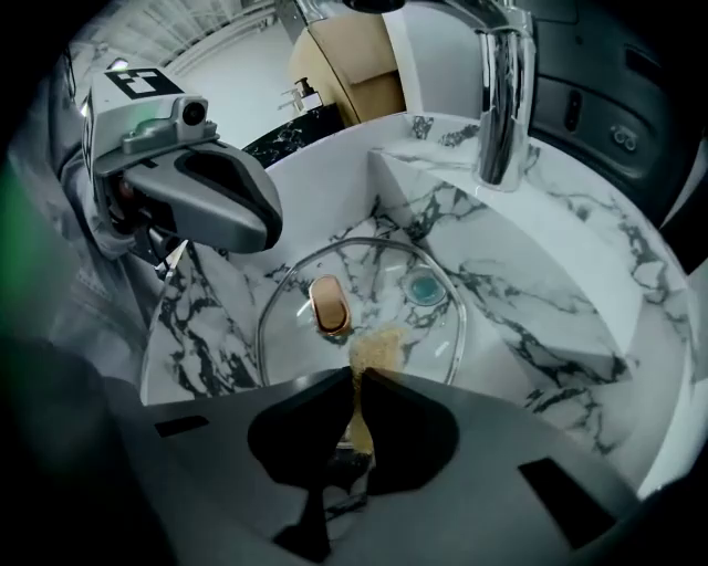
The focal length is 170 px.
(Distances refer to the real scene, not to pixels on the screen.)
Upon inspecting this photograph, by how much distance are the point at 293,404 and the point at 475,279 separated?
8.27 inches

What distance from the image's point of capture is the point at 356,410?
10.5 cm

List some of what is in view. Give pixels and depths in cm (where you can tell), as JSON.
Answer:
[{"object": "round clear glass pot lid", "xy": [386, 271]}, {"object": "white black-veined marble sink basin", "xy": [531, 297]}, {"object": "oval copper handle", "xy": [328, 305], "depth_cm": 16.8}]

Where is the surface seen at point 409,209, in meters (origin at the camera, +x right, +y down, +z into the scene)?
(0.079, -0.116, 0.234)

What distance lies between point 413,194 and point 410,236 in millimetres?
90

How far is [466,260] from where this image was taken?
0.174m

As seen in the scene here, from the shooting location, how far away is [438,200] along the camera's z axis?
16.4 cm

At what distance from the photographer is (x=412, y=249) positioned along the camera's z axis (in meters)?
0.268

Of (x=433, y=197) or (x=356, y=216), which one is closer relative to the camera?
(x=433, y=197)

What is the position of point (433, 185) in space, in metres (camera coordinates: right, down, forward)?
(0.082, -0.110, 0.157)

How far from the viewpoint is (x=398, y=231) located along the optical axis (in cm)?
29.9

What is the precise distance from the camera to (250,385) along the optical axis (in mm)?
183

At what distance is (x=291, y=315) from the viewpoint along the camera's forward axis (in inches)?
10.33

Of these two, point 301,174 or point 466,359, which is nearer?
point 466,359

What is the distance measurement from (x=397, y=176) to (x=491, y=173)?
0.429 feet

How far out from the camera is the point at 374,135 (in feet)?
0.709

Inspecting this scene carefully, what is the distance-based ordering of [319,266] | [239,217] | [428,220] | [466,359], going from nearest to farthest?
1. [239,217]
2. [466,359]
3. [428,220]
4. [319,266]

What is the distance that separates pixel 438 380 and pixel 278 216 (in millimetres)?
218
